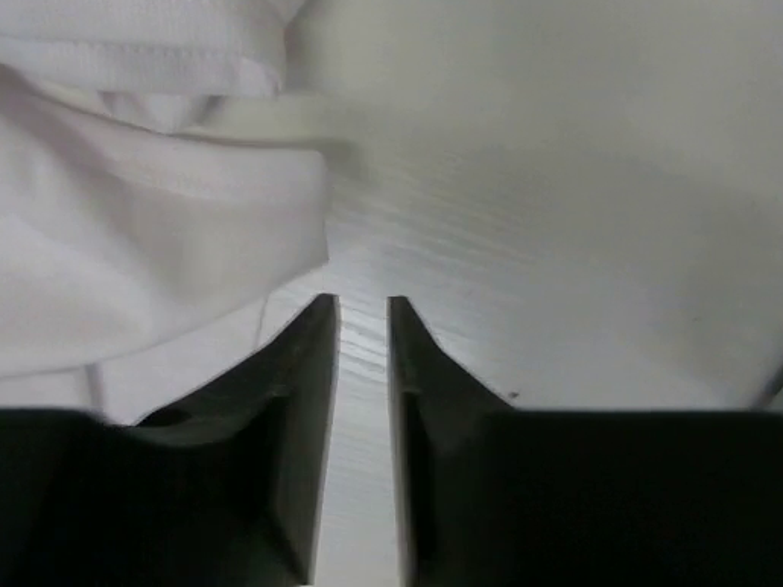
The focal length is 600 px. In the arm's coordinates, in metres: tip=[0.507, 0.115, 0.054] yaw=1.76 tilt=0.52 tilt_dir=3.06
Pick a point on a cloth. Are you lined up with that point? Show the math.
Cloth: at (64, 8)
Where the gripper would land: (347, 250)
Offset right in the picture ≈ -0.069 m
Offset up in the picture ≈ 0.070 m
Picture right, in the arm's axes = (cos(yaw), sin(yaw)) = (cos(1.76), sin(1.76)) = (-0.188, 0.982)
Picture up, in the arm's axes = (-sin(yaw), cos(yaw)) = (-0.982, -0.188)
Move = offset right · picture right + offset up · picture up = -0.069 · (-0.188, 0.982) + 0.070 · (-0.982, -0.188) = (-0.056, -0.081) m
Target = tip + move = (0.507, 0.115) + (-0.056, -0.081) = (0.451, 0.034) m
Length of the move = √((-0.056)² + (-0.081)²) = 0.098 m
Lined up (within 0.02 m)? 0.098 ≥ 0.02, so no
